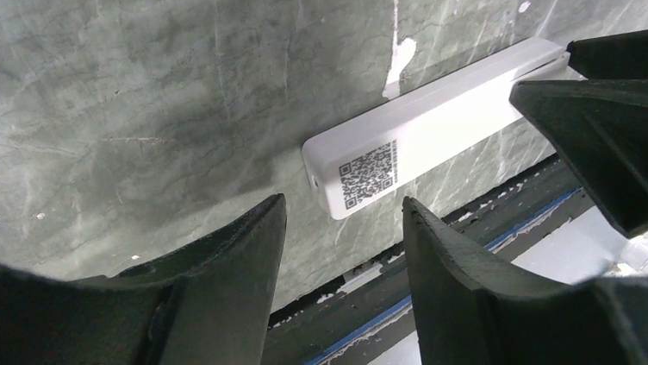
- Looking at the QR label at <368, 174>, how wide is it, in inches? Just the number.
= 1.1
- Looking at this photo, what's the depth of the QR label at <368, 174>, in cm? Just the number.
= 15.9
